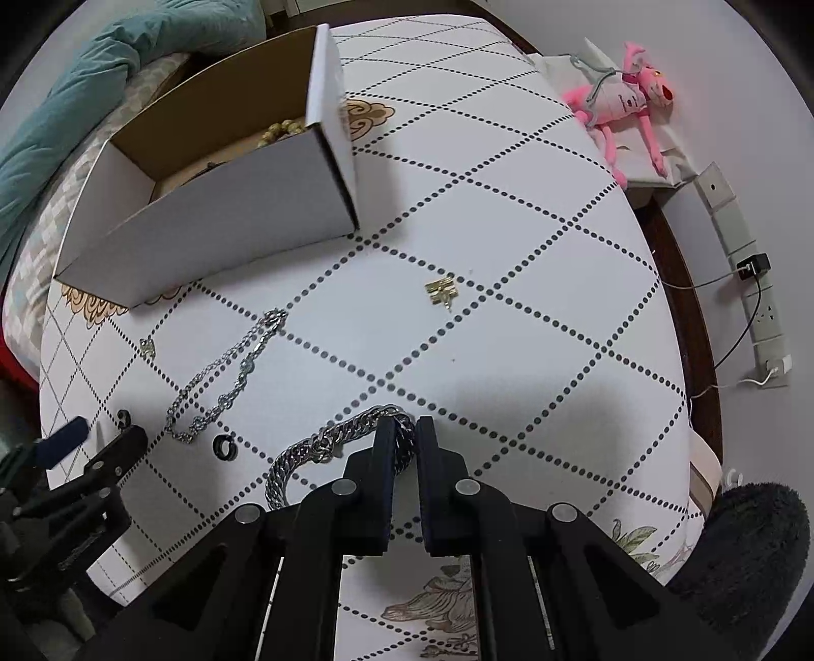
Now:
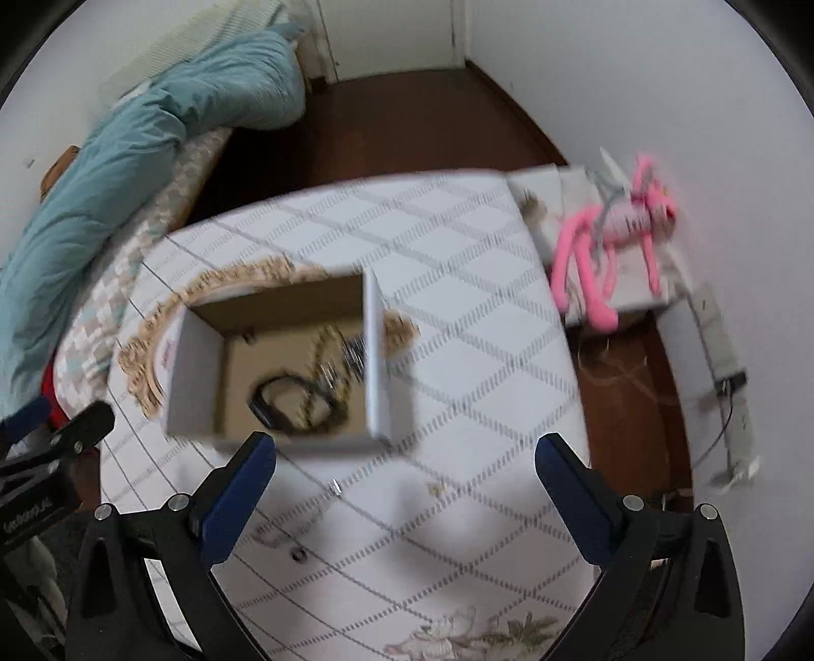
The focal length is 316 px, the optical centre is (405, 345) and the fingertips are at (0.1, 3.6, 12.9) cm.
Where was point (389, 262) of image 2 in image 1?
[355, 67]
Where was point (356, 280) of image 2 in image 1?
[306, 40]
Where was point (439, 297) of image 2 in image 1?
[418, 85]
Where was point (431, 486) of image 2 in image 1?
[434, 288]
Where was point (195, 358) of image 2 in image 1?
[110, 194]
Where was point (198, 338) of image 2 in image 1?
[118, 175]
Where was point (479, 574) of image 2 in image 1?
[536, 453]
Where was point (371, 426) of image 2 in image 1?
[310, 119]
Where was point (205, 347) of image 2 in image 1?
[129, 190]
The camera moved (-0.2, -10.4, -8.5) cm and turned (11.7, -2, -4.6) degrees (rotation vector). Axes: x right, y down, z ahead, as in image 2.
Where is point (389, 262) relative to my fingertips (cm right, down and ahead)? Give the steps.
In image 1: (355, 67)
Lens distortion: too large to triangulate
Estimated depth ≈ 30.9 cm
Right of the camera ≈ -1.5 cm
Down from the camera ≈ -8.3 cm
From the fingertips = (right, down, depth) - fingertips = (-1.5, -8.3, 30.9) - (0.1, 3.6, 12.9) = (-1.6, -11.9, 18.0) cm
Would closing now pinch that exact spot? no
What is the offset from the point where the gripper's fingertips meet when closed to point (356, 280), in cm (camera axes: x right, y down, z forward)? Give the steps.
In image 1: (306, 40)
Lens distortion: too large to triangulate
Estimated depth ≈ 23.4 cm
Right of the camera = (x - centre x) * depth / focal length = (356 - 405) * 23.4 / 316 = -3.6 cm
Down from the camera = (y - centre y) * depth / focal length = (280 - 345) * 23.4 / 316 = -4.8 cm
From the fingertips = (right, down, depth) - fingertips = (-3.6, -4.8, 23.4) - (0.1, 3.6, 12.9) = (-3.7, -8.4, 10.5) cm
Would closing now pinch that exact spot? no
